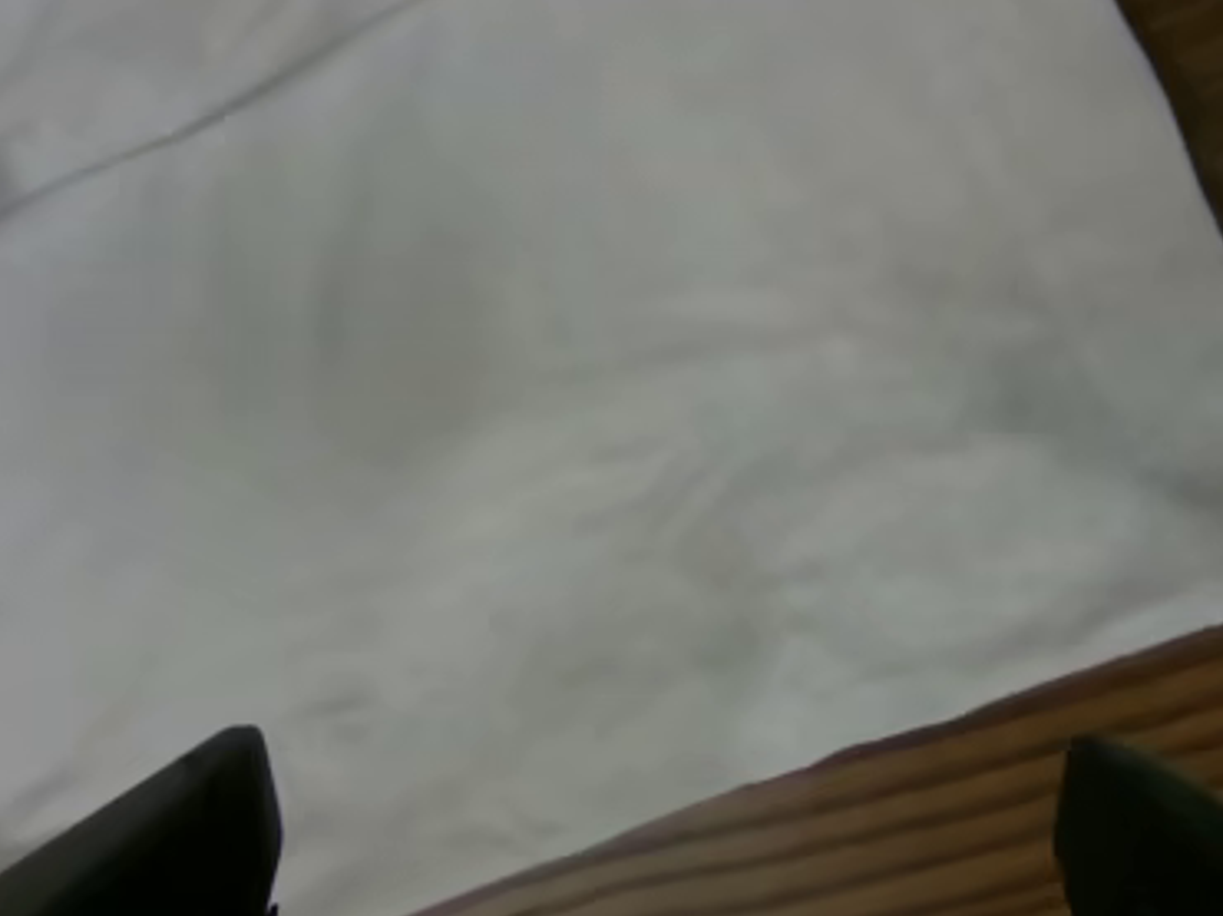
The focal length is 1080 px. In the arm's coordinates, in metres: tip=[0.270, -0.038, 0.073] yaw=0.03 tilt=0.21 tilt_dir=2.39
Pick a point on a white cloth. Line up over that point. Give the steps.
White cloth: pixel (586, 395)
Where the gripper would land: (772, 462)
Gap right in the picture ~ -0.031 m
Gap up in the picture ~ 0.009 m
Picture right, in the arm's axes = (cos(yaw), sin(yaw)) = (cos(0.03), sin(0.03)) = (1.000, 0.030)
Picture up, in the arm's axes = (-sin(yaw), cos(yaw)) = (-0.030, 1.000)
Move = gap right * picture right + gap up * picture up = -0.031 * (1.000, 0.030) + 0.009 * (-0.030, 1.000) = (-0.031, 0.008) m
Target = tip + move = (0.270, -0.038) + (-0.031, 0.008) = (0.239, -0.030) m
Distance to move = sqrt((-0.031)**2 + 0.008**2) = 0.032 m
Lined up already (within 0.02 m)? 0.032 >= 0.02, so no
